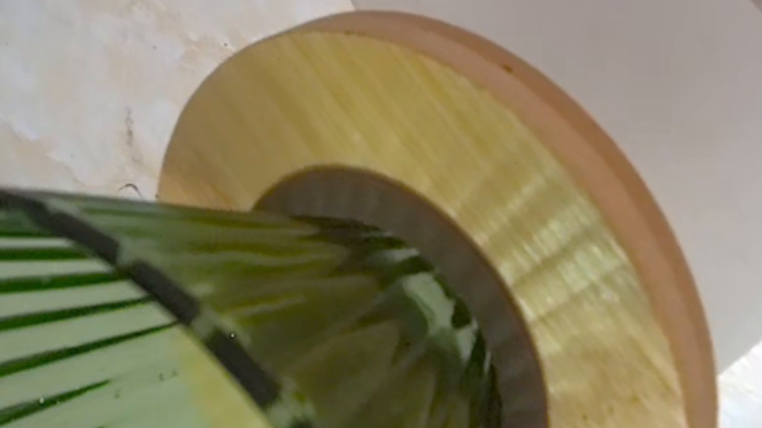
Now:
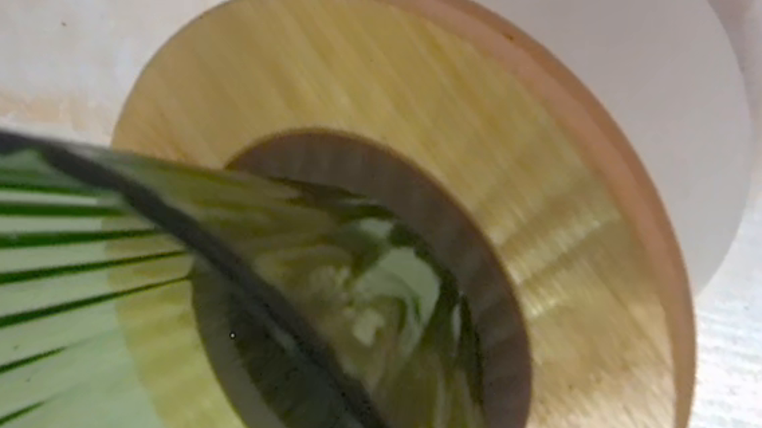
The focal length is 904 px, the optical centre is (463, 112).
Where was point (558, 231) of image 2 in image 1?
moved
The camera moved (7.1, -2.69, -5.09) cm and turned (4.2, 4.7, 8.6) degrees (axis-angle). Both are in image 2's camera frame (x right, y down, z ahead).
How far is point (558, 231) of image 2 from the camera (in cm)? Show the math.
In image 1: it moved, so can't triangulate
Depth by eye ~ 12.0 cm
